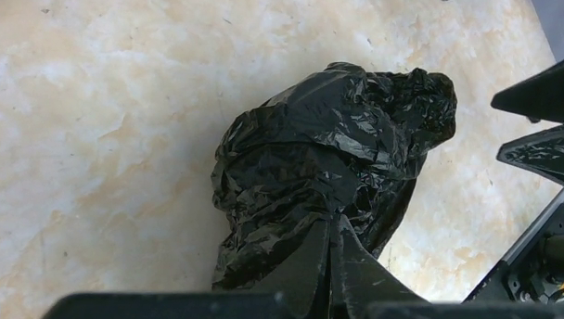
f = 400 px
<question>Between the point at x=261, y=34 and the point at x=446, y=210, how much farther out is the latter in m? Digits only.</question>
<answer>0.066</answer>
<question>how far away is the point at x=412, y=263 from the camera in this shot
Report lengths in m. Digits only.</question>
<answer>0.397</answer>
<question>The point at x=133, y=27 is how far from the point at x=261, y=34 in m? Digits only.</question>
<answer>0.106</answer>
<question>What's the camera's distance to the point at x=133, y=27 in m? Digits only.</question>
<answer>0.319</answer>
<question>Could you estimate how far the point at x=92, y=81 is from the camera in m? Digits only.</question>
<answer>0.300</answer>
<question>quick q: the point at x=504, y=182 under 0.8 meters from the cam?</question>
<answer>yes</answer>
